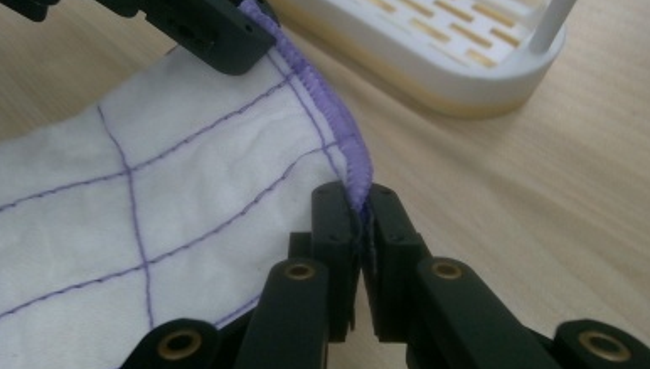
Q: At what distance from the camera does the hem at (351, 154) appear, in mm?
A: 108 millimeters.
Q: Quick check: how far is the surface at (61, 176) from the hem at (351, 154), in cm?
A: 13.5 centimeters.
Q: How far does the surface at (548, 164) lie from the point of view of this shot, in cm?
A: 15.1 centimeters.
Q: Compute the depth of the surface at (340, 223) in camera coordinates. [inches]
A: 3.2 inches.
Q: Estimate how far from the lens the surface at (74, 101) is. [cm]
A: 18.4 centimeters.
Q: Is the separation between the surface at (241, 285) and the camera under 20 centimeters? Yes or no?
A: Yes.
